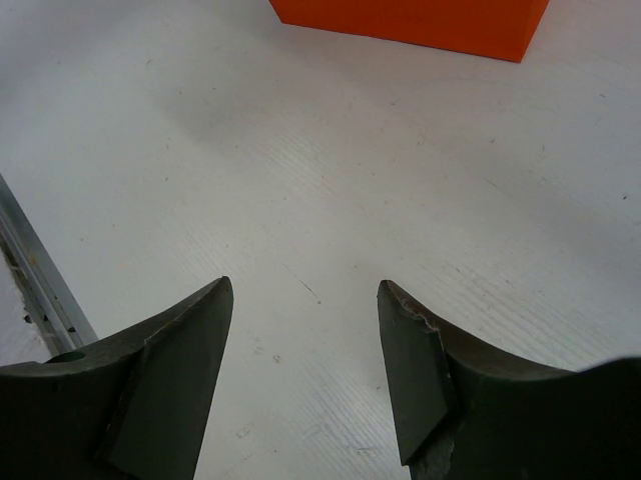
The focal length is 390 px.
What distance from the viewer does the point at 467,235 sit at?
0.816 ft

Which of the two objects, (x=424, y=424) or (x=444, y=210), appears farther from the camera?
(x=444, y=210)

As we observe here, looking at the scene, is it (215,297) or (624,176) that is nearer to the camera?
(215,297)

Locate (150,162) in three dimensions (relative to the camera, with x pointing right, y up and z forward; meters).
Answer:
(-0.157, 0.077, 0.360)

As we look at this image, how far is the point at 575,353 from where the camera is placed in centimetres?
21.2

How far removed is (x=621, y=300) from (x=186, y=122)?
1.158 ft

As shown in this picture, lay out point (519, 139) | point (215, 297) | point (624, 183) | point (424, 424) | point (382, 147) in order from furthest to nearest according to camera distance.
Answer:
point (382, 147), point (519, 139), point (624, 183), point (215, 297), point (424, 424)

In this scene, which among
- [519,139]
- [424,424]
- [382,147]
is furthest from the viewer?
[382,147]

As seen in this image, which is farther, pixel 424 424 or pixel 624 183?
pixel 624 183

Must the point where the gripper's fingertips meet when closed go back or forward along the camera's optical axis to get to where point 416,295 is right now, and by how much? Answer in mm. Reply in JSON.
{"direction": "forward", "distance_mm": 100}

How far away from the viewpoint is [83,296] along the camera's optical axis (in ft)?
1.128

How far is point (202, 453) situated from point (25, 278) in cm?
26.0

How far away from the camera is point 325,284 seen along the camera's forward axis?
272 millimetres

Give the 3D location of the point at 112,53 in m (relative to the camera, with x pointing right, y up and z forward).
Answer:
(-0.228, 0.211, 0.425)

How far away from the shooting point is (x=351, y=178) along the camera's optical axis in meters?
0.287

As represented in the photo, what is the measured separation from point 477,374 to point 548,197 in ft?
0.704

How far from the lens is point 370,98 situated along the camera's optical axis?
300mm

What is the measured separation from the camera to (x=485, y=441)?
0.195 ft

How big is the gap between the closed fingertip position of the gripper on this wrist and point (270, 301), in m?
0.138

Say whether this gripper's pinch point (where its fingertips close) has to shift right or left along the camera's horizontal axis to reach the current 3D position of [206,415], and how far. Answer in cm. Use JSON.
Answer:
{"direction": "left", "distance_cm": 2.8}

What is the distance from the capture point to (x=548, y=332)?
0.719 feet

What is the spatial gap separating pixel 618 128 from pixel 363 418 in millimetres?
235

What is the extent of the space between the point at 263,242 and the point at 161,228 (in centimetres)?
10.1

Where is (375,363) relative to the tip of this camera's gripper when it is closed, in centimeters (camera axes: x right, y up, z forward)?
(4.0, -5.7, 9.7)

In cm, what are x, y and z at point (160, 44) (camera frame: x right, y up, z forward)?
(-16.5, 20.9, 40.1)

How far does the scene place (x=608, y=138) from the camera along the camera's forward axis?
0.236 metres

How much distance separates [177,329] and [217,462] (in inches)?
8.39
